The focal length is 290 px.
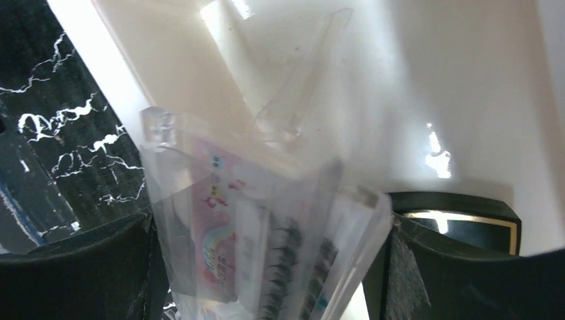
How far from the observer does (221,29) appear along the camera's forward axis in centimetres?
21.3

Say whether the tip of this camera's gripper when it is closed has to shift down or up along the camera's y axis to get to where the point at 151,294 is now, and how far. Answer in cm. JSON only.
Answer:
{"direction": "down", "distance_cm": 3.0}

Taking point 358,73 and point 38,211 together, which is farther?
point 38,211

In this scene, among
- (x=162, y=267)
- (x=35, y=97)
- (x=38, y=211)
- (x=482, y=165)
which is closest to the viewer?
(x=162, y=267)

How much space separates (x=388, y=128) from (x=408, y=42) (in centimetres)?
6.1

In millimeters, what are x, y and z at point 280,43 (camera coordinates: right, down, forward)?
(-2, -87, 209)

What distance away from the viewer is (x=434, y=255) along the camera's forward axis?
0.067 metres

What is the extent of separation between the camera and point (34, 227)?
1.057 feet

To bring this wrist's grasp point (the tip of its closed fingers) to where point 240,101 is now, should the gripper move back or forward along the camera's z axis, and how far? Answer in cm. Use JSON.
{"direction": "forward", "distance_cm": 7.6}

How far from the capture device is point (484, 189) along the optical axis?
22.2 cm

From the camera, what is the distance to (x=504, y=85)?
19.6 cm

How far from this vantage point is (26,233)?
0.326 m

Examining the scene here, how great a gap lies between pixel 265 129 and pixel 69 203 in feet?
0.762

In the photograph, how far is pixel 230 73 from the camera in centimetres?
22.1

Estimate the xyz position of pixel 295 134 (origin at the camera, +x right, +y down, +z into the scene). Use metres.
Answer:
(0.010, -0.023, 0.229)

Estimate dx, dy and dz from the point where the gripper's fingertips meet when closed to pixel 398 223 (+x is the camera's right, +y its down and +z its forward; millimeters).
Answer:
(47, 3, -53)

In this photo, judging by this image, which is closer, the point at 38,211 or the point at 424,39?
the point at 424,39

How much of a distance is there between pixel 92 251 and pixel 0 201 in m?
0.358

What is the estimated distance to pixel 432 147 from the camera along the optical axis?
217 mm

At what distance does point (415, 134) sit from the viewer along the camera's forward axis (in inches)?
8.49

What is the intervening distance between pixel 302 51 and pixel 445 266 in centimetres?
18.0

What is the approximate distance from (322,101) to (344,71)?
27 millimetres

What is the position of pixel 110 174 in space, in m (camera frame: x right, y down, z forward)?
(-0.167, 0.011, 0.278)

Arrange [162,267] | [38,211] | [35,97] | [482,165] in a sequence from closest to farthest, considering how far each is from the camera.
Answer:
1. [162,267]
2. [482,165]
3. [35,97]
4. [38,211]

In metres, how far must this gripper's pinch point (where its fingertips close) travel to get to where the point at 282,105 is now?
0.097

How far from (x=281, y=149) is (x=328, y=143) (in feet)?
0.122

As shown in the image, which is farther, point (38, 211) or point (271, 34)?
point (38, 211)
